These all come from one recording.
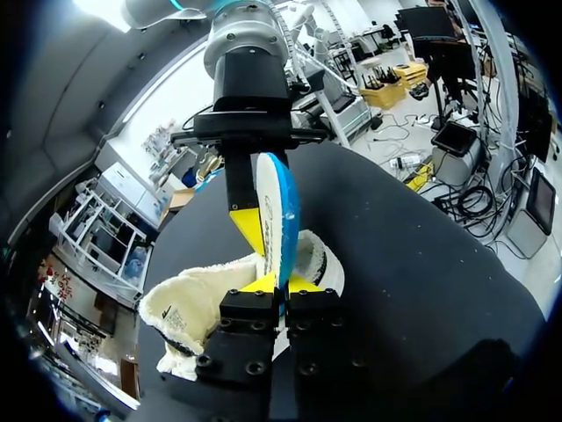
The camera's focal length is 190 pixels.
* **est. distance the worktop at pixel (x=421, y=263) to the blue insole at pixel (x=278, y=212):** 5.6 inches.
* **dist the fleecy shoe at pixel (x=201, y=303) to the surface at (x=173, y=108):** 194.5 inches.
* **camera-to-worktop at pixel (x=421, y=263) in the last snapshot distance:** 5.0 inches.
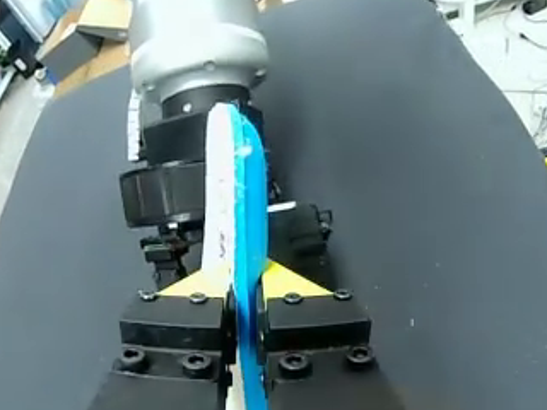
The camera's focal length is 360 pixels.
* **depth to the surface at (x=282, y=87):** 15.1 inches.
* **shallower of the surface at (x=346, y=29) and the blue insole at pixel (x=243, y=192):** The blue insole at pixel (x=243, y=192).
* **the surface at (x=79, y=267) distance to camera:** 14.1 inches.
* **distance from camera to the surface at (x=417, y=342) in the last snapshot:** 9.0 inches.
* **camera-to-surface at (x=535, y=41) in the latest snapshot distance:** 44.8 inches.
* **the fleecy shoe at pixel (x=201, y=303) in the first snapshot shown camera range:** 5.0 inches.
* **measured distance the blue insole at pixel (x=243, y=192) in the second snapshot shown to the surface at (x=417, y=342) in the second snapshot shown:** 7.7 inches.
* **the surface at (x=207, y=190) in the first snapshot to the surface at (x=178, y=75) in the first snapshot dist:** 177.7 inches.
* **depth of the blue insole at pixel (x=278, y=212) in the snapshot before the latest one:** 3.5 inches.
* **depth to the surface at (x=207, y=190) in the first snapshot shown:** 23.3 inches.
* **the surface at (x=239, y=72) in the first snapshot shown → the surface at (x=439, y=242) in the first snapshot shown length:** 9.1 inches.
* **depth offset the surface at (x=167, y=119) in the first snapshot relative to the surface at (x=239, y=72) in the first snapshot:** 137.6 inches.
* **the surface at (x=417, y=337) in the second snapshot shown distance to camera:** 9.1 inches.
